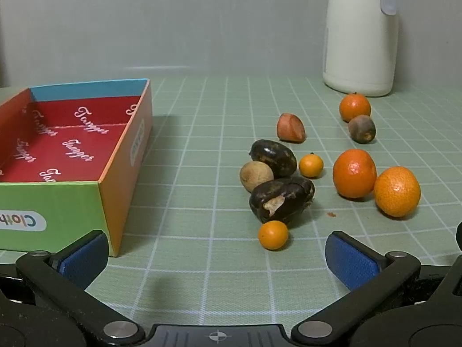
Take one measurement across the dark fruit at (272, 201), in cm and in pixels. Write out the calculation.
Real size ≈ 4.5 cm
Endpoints: (249, 205), (313, 196)
Apparent size = √((313 - 249)² + (205 - 196)²) = 65 px
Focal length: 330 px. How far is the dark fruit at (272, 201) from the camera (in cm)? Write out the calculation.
Depth = focal length · real size / apparent size = 330 · 4.5 / 65 = 22.8 cm
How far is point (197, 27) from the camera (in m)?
0.61
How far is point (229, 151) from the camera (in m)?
0.34
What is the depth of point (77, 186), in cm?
17.3
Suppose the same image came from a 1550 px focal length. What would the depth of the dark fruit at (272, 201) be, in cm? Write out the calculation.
Depth = focal length · real size / apparent size = 1550 · 4.5 / 65 = 107.3 cm
